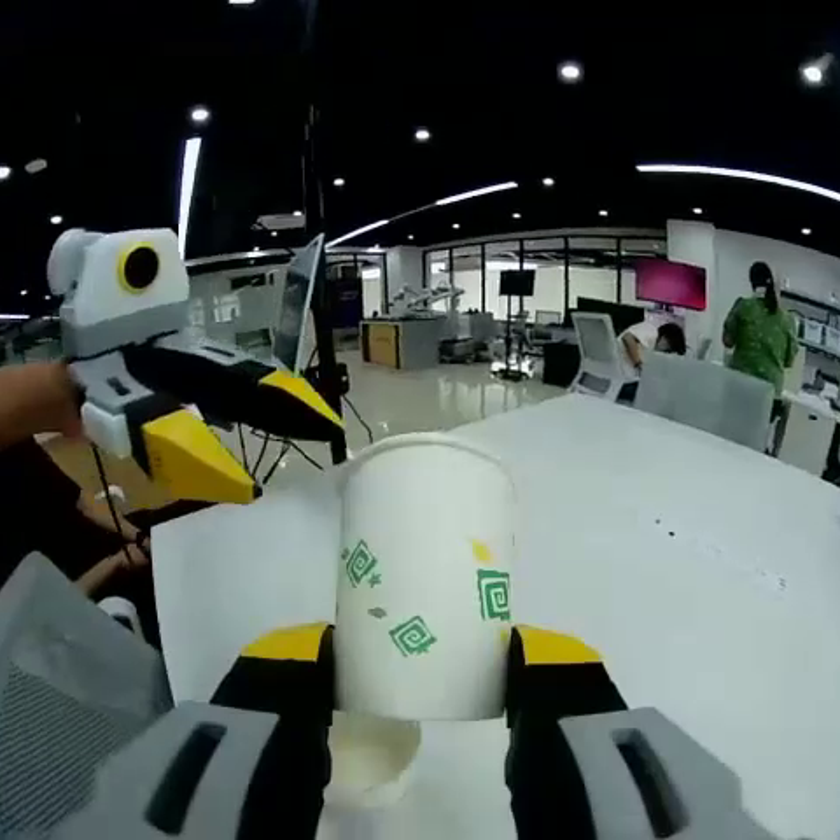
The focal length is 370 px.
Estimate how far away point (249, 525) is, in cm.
48.6
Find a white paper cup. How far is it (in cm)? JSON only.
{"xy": [424, 578], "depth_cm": 9.1}
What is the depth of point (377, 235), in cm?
540.1
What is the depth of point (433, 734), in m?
0.221
